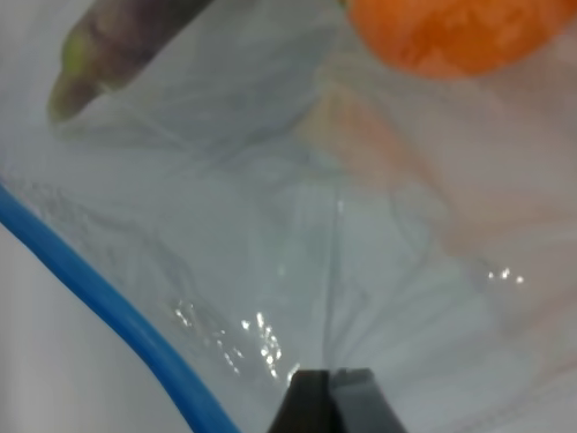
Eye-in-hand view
Less than 9 cm from the camera: is that where the spot at (x=549, y=425) is? True or false? -> false
If you stretched a string from the spot at (x=549, y=425) straight to the spot at (x=458, y=293), how long would it be, in cm? Answer in a sentence. -> The distance is about 4.5 cm.
Give me the difference in range between the spot at (x=91, y=416) and the spot at (x=480, y=277), the first being farther. Give it in cm. Tell me briefly. -> Looks like 22.6 cm.
Determine whether the spot at (x=444, y=301) is located at a distance greater than 40 cm from the camera. True or false? -> false
Which is farther from the spot the photo was taken from, the spot at (x=576, y=430) or the spot at (x=458, y=293)? Answer in a sentence. -> The spot at (x=458, y=293) sits farther back.
